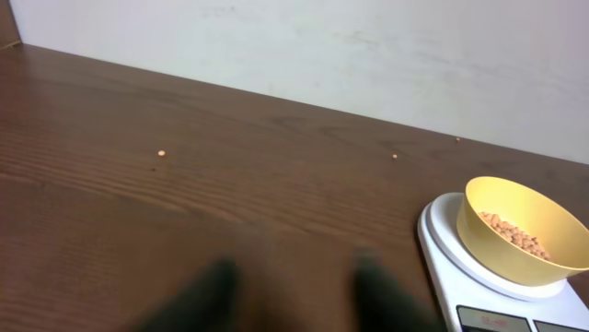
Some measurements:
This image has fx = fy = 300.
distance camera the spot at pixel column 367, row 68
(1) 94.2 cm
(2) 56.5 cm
(2) 56.5 cm
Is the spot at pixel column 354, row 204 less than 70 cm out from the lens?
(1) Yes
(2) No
(1) Yes
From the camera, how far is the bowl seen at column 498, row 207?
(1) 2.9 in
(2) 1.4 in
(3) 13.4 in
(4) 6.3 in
(3) 13.4 in
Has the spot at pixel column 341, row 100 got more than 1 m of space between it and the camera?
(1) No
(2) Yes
(1) No
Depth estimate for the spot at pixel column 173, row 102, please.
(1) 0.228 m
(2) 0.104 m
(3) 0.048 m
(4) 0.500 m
(4) 0.500 m
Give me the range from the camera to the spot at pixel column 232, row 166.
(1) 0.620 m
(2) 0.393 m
(2) 0.393 m
